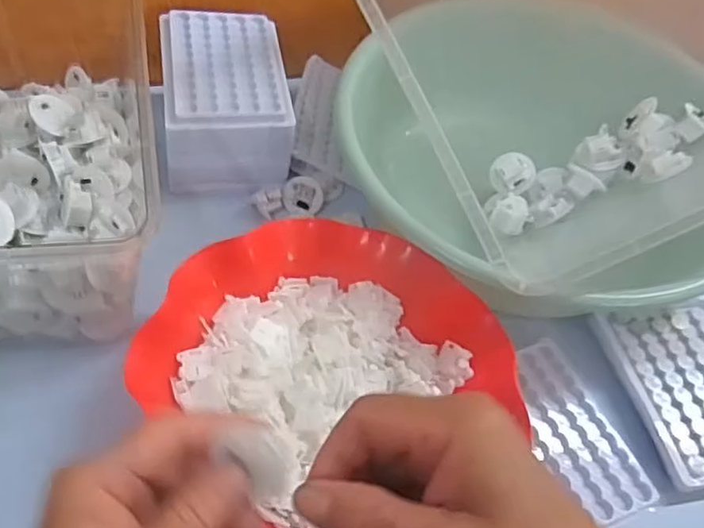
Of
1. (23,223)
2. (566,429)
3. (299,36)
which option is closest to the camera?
(23,223)

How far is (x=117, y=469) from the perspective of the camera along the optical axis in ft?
0.69

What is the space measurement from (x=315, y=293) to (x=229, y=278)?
0.06 m

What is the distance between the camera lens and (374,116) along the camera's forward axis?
523 millimetres

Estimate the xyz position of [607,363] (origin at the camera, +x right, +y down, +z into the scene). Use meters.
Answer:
(0.177, 0.072, 0.467)

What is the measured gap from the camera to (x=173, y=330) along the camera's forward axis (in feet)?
1.21

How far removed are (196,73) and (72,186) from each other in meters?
0.16

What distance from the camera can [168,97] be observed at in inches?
17.99

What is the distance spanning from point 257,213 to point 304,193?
4.2 cm

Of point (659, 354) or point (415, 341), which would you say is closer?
point (415, 341)

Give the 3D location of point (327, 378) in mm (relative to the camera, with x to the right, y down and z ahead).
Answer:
(-17, 74, 397)

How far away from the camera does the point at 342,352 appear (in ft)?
1.32

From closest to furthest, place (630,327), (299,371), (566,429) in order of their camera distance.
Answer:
(299,371), (566,429), (630,327)

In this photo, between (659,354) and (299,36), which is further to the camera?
(299,36)

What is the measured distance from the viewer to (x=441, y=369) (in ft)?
1.35

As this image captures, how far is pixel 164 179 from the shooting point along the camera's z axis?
48.8 cm

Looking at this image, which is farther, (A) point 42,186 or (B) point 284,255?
(B) point 284,255

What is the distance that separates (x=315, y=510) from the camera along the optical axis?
0.716 feet

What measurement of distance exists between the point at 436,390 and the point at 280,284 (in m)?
0.12

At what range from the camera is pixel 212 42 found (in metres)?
0.49

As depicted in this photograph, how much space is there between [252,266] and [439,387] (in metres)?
0.15

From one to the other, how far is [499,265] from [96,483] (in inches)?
10.20

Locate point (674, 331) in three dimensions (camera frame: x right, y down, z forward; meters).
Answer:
(0.229, 0.050, 0.484)
